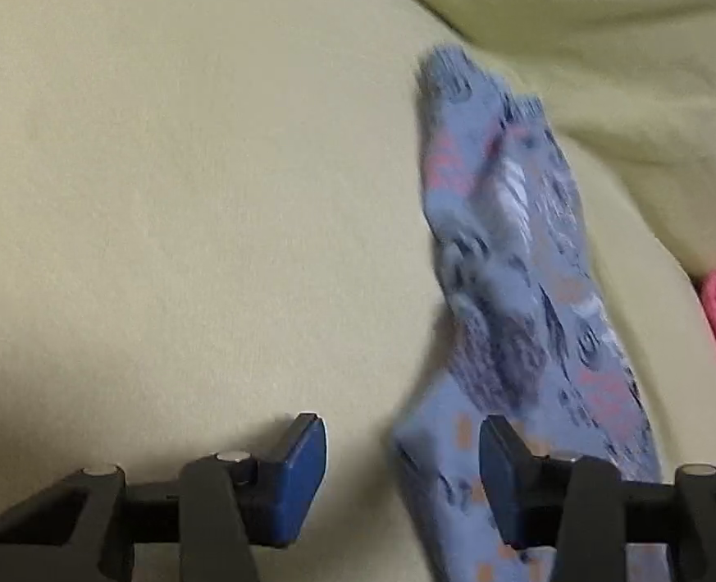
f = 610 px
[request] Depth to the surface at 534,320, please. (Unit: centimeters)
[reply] The camera is 29.6 centimeters from the surface at 534,320.
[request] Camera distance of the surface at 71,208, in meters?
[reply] Estimated at 0.167 meters.
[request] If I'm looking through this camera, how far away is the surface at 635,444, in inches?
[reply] It's 14.3 inches away.
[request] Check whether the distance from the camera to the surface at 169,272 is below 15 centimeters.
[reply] No.
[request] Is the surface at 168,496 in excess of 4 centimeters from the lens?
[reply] Yes.
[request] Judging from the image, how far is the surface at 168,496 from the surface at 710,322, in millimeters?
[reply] That's roughly 864 millimeters.
